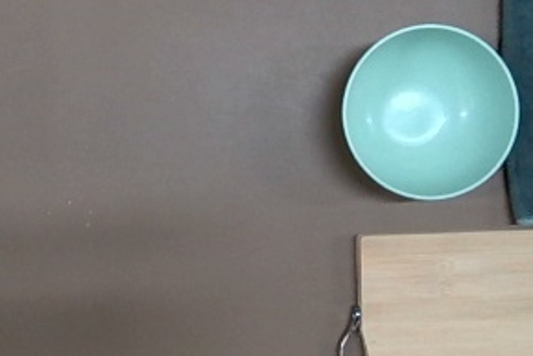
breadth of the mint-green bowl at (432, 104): 13.1 centimetres
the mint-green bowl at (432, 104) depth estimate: 57.9 centimetres
